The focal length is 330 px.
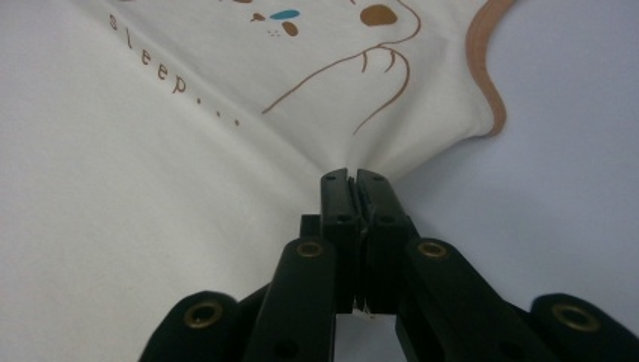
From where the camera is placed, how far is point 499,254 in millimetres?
129

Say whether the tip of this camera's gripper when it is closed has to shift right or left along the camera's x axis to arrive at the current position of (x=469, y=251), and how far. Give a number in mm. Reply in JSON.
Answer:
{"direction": "right", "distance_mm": 51}

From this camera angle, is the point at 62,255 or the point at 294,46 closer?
the point at 62,255

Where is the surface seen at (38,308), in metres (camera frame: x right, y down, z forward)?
(-0.108, 0.049, 0.125)

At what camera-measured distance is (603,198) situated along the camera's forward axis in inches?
5.44

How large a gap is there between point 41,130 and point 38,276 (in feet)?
0.25

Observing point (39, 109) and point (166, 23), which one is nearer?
point (39, 109)

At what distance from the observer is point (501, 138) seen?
0.15 meters

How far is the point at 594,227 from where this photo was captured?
133 mm

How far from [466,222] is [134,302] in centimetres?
13.5

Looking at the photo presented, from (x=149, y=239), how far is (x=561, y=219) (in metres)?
0.17

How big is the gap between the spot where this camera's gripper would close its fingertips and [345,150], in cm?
3.1

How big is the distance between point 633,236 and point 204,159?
7.07 inches

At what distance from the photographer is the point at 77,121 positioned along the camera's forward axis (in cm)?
16.3

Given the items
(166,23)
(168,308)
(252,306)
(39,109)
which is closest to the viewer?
(252,306)

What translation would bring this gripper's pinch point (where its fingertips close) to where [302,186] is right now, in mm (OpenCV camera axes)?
(-15, -4, 14)

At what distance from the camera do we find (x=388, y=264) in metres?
0.07

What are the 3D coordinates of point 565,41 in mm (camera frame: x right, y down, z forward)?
(135, -76, 177)

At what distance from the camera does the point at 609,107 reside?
0.16 metres

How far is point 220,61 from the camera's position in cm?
17.7

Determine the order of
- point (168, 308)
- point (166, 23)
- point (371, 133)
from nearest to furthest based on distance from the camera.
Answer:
1. point (168, 308)
2. point (371, 133)
3. point (166, 23)

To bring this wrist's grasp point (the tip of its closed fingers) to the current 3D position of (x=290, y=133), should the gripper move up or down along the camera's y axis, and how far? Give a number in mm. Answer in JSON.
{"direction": "up", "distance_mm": 27}

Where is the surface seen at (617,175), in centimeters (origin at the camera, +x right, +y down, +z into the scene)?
(13.1, -0.2, 14.2)

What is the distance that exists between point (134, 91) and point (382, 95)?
0.13m

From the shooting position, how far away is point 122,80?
17.4 centimetres

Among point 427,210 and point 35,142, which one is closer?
point 427,210

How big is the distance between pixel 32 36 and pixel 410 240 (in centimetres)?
24.3
